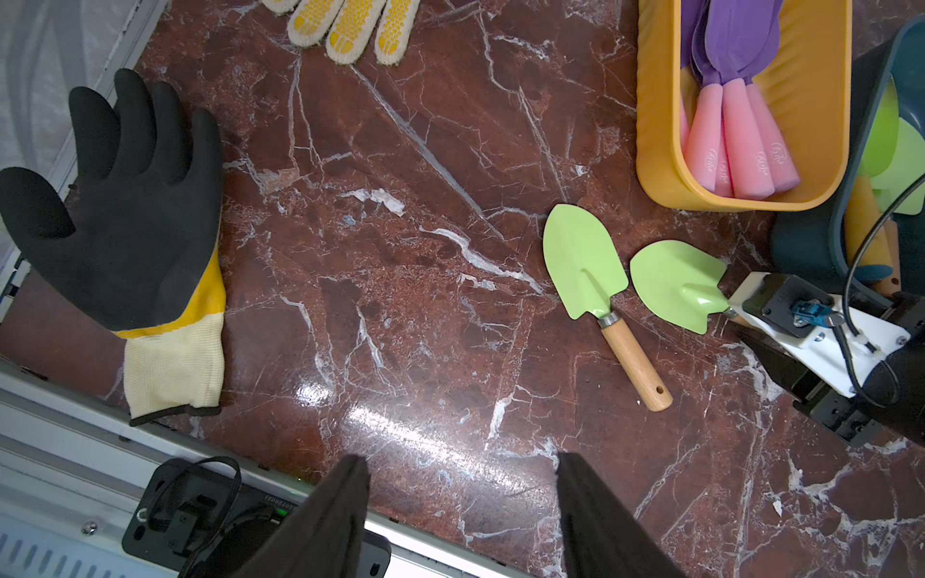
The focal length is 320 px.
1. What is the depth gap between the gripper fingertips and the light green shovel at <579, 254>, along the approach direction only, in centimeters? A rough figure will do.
22 centimeters
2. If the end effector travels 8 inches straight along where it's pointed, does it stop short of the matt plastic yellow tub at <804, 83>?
yes
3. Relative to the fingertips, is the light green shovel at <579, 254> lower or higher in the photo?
higher
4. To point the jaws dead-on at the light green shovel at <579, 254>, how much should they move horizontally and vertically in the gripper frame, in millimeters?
right 113 millimeters / down 24 millimeters
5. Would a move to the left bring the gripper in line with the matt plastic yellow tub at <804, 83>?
no
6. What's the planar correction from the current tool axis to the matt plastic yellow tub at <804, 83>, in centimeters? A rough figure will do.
right 32 centimeters / up 11 centimeters
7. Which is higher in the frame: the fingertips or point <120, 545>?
the fingertips
